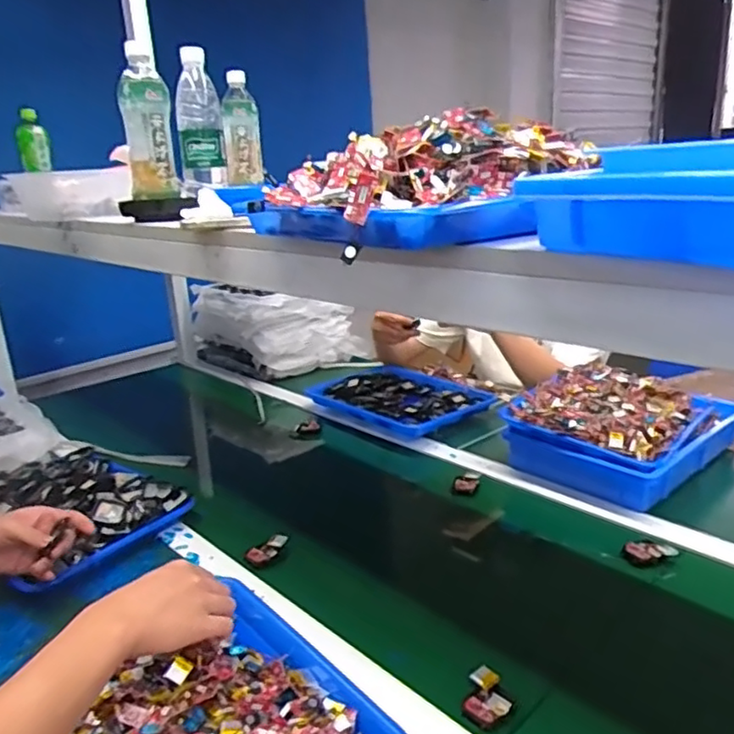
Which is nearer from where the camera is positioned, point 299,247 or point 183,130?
point 299,247

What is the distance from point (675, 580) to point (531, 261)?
529 mm

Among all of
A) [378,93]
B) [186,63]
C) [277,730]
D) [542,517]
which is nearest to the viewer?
[277,730]

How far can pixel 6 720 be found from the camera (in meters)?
0.44

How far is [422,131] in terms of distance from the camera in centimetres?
51.0

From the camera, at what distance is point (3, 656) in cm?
68.6

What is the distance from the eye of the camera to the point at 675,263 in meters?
0.32

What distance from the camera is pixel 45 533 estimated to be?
764 mm

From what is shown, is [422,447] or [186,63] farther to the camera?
[422,447]

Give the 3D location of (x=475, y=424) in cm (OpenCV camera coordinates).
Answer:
(20.3, 10.7, 120.2)

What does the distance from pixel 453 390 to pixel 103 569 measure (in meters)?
0.70

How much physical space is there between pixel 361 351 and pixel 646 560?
946 mm

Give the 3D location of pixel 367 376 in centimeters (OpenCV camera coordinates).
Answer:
(0.1, 2.0, 133.1)

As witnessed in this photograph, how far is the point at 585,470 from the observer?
90.1cm

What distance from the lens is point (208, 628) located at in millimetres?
583

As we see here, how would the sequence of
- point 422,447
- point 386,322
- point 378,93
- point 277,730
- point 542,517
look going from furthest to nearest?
point 378,93 > point 386,322 > point 422,447 > point 542,517 > point 277,730

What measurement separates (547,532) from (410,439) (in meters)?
0.27

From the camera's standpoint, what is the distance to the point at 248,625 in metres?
0.69

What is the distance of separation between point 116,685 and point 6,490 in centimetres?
51.5

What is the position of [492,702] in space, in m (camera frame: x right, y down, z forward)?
(0.113, 0.300, 0.577)

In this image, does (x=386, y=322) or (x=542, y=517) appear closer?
(x=542, y=517)

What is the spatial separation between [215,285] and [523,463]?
88.4cm

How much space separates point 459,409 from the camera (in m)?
1.16
